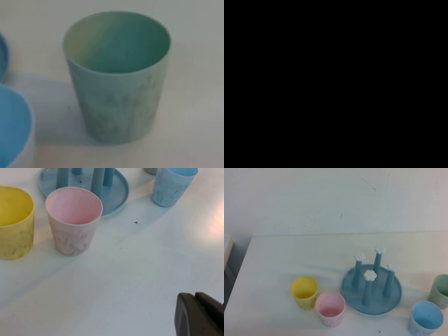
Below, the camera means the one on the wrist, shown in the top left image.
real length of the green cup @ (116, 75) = 10.8 centimetres
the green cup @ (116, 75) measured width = 6.9 centimetres
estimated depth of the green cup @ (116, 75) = 25.7 centimetres
